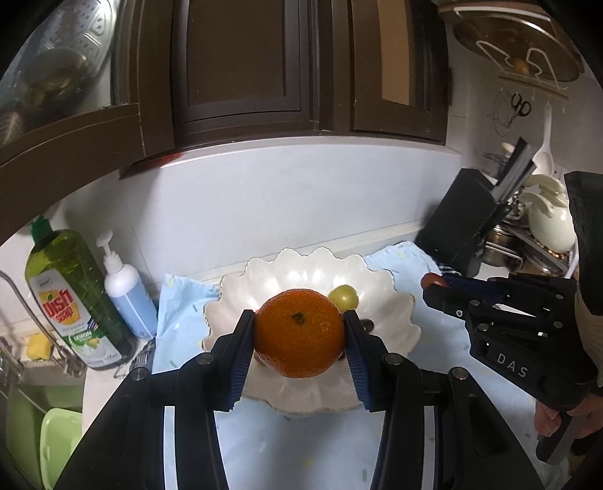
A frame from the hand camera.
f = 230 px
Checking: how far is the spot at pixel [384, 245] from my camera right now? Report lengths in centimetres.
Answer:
Close to 49.9 cm.
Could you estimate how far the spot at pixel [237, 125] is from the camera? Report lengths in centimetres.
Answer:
Close to 38.9 cm.
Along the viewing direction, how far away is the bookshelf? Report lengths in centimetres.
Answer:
I don't see a bookshelf.
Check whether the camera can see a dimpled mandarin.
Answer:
yes
